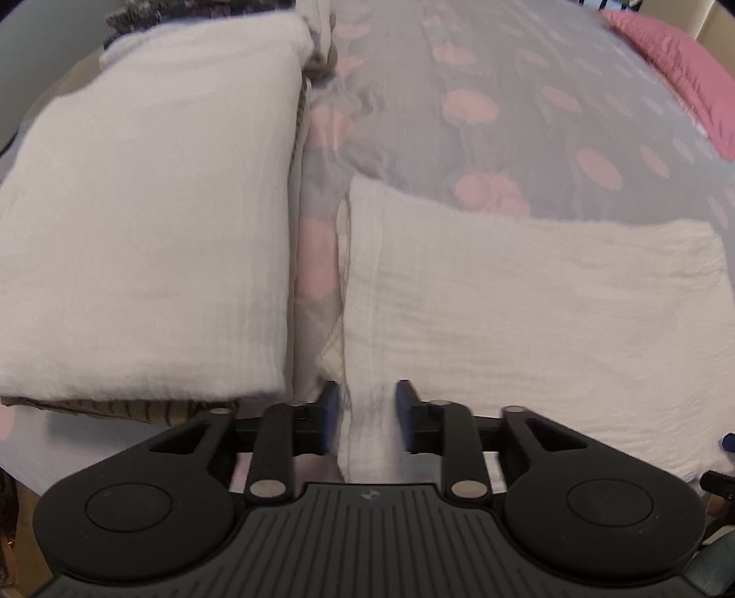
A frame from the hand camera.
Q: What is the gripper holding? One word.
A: Nothing
Q: Checking: how far is the folded white cloth at (x=146, y=231) from my camera right now? Use cm. Reply in plain English.
A: Approximately 11.7 centimetres.
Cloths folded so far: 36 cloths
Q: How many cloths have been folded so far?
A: 36 cloths have been folded so far.
Q: Determine the distance from the cream crinkled cloth at (x=529, y=323) to the folded white cloth at (x=146, y=231). Use cm. Reply in plain English.
A: It comes to 20.7 centimetres.
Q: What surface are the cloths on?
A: A bed with a patterned sheet
Q: From this vantage point, how far off is pixel (x=76, y=260)? Use cm. Reply in plain English.
A: About 10.7 centimetres from the camera.
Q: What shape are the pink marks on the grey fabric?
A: Round dots
Q: Estimate depth: the cream crinkled cloth at (x=529, y=323). Use cm. Reply in plain English.
A: Roughly 19.5 centimetres.
